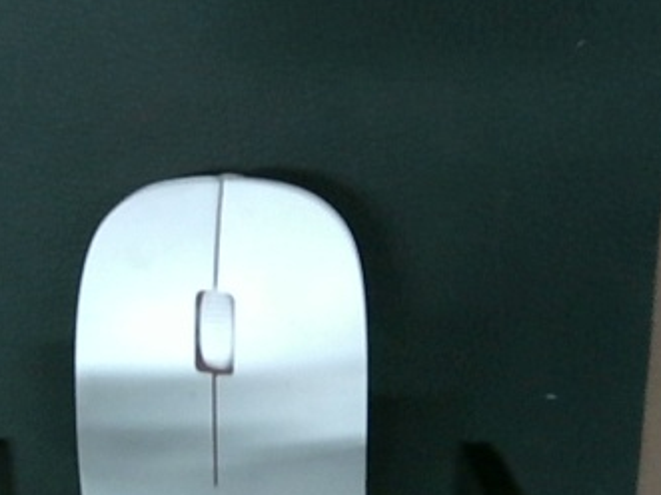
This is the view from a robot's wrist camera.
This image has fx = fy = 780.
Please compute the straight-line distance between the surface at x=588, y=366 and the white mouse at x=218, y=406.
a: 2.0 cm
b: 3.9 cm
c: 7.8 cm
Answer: c
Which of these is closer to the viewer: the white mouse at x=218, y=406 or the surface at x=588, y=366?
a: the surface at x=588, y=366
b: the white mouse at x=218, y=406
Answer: b
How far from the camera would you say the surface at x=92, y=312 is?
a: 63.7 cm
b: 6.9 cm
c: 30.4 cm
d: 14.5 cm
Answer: d
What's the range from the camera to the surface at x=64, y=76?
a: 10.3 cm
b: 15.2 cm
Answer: b
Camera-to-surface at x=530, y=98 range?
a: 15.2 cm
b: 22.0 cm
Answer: a
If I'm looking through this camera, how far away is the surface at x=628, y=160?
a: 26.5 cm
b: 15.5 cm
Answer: b
